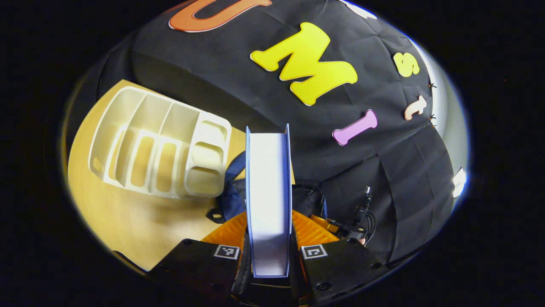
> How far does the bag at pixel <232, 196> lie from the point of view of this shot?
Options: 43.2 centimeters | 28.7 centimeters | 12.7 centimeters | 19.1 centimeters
43.2 centimeters
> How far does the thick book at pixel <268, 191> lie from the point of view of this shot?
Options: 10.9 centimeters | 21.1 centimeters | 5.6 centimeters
10.9 centimeters
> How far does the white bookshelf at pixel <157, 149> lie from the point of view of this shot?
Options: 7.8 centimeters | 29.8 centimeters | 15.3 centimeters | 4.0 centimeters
29.8 centimeters
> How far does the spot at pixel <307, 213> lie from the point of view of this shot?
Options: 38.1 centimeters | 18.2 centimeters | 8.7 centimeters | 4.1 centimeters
38.1 centimeters
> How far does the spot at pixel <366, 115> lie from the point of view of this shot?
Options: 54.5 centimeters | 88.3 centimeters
54.5 centimeters
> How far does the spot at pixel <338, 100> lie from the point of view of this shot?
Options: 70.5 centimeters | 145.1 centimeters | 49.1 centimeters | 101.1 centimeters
49.1 centimeters
